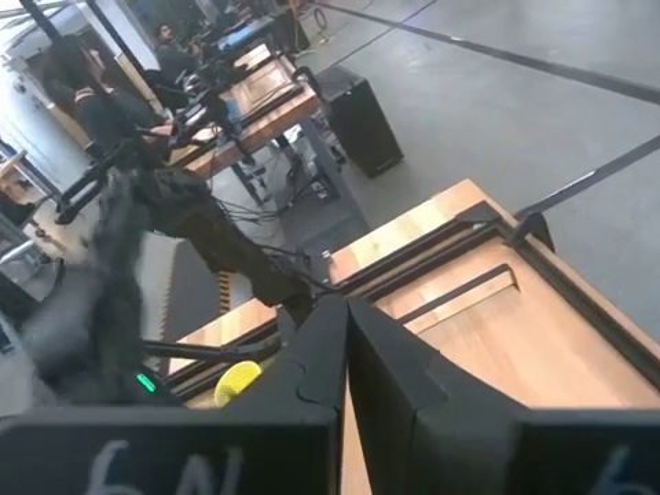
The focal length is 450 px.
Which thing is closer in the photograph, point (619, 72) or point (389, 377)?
point (389, 377)

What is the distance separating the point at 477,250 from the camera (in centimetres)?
78.8

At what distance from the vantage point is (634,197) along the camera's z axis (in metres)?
1.777

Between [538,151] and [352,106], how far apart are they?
1.087 meters

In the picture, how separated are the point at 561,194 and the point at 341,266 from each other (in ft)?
4.827

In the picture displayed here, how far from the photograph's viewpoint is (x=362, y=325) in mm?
92

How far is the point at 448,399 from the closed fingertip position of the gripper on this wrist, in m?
0.049

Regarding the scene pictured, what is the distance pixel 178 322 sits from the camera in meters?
2.846

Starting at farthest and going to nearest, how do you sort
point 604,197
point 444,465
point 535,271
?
point 604,197, point 535,271, point 444,465

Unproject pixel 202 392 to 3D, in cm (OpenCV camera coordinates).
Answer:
(-24.9, 28.3, 86.2)

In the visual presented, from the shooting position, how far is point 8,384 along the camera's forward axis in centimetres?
344.3

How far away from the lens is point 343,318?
0.091 m

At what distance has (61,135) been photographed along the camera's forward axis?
503.3 centimetres

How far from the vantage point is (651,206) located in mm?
1709

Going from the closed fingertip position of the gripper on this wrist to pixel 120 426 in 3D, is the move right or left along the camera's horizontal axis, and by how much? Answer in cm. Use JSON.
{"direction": "left", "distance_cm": 2.1}

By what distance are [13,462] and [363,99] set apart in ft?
9.446

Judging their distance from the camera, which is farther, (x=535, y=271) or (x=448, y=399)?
(x=535, y=271)

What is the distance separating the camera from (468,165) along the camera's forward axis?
2525 millimetres

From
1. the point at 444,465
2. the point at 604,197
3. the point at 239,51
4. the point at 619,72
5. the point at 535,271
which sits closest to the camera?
the point at 444,465

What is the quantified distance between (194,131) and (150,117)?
27.7 centimetres

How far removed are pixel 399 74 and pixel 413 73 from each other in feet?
0.560

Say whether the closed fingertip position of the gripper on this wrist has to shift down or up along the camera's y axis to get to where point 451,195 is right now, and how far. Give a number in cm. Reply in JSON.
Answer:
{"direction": "up", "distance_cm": 12.4}

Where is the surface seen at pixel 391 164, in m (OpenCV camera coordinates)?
(0.403, -0.554, 3.009)

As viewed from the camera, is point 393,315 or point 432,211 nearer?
point 393,315

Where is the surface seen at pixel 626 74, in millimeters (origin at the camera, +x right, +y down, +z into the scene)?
(1558, -909, 2423)

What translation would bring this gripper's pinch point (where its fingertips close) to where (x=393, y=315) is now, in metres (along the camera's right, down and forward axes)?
(0.103, 0.097, 0.660)

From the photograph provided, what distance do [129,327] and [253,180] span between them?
330.3cm
